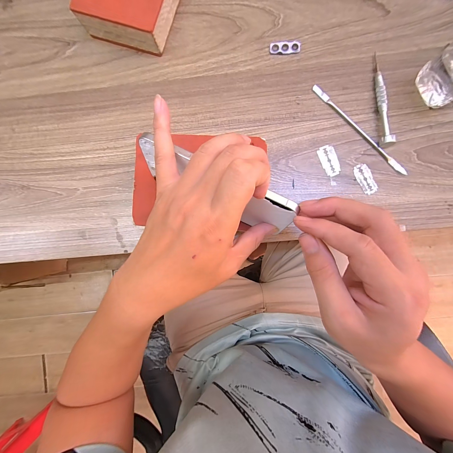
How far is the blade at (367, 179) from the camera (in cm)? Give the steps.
Endpoints: (358, 164), (372, 194)
True span ≈ 4.5 cm
Span in the image = √((372 − 358)² + (194 − 164)²) = 33 px
Focal length ≈ 220 px
Distance = focal length × true span / span in the image = 220 × 4.5 / 33 = 30.0 cm
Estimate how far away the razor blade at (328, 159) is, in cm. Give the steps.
Endpoints: (322, 146), (334, 176)
True span ≈ 4.4 cm
Span in the image = √((334 − 322)² + (176 − 146)²) = 32 px
Distance = focal length × true span / span in the image = 220 × 4.4 / 32 = 30.3 cm
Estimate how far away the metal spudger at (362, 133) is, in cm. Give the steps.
Endpoints: (313, 86), (405, 175)
True span ≈ 17.2 cm
Span in the image = √((405 − 313)² + (175 − 86)²) = 128 px
Distance = focal length × true span / span in the image = 220 × 17.2 / 128 = 29.6 cm
